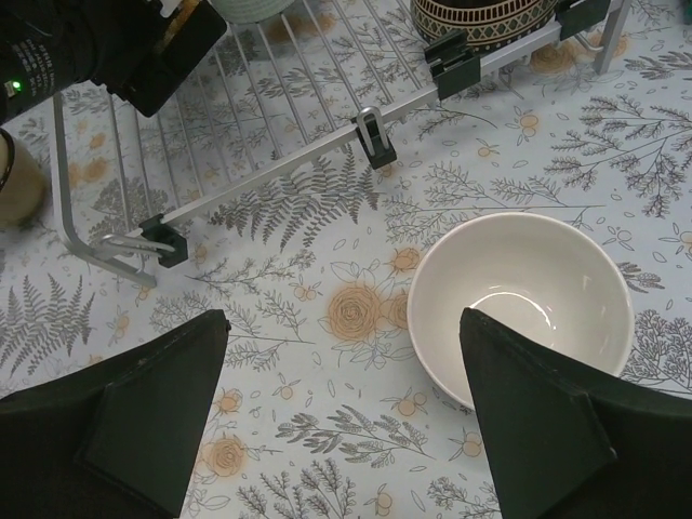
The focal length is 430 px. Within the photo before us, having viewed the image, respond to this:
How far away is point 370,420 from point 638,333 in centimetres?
18.1

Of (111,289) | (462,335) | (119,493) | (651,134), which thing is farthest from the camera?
(111,289)

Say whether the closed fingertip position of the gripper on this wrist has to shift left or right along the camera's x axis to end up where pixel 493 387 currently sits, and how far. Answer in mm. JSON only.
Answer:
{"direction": "right", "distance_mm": 41}

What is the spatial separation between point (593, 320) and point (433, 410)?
115 millimetres

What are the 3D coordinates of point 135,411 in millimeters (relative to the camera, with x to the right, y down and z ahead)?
(-43, 30, 86)

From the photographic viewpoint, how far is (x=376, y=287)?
1.053 feet

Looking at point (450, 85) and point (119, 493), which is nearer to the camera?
point (119, 493)

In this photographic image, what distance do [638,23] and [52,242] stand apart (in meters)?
0.568

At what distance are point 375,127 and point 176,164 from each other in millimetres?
229

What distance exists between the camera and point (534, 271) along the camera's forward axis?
0.923 feet

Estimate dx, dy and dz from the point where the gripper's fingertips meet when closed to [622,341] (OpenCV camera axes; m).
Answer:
(0.149, 0.022, 0.076)

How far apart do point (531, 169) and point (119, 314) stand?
1.206ft

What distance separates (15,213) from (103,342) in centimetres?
17.1

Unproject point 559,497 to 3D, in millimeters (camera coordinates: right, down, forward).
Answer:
(40, 44, 79)

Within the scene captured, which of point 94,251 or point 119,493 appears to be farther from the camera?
point 94,251

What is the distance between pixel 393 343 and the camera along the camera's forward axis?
0.997 feet

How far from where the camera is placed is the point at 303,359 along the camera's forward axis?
319 mm

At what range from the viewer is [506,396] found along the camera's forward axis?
0.105 meters

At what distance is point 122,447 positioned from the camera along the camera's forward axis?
0.081 meters

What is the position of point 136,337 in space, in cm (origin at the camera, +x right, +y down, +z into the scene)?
(-18.2, 6.4, 36.6)

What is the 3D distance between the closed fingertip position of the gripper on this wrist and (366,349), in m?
0.165

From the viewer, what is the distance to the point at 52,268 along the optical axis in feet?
1.382

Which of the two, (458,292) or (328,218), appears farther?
(328,218)

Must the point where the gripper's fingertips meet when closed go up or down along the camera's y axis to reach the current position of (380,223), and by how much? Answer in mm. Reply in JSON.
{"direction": "up", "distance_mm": 52}

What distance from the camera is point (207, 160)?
1.346ft

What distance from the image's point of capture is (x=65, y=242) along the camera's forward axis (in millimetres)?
299

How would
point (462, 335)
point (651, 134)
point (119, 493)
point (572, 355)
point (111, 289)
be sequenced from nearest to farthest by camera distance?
point (119, 493)
point (462, 335)
point (572, 355)
point (651, 134)
point (111, 289)
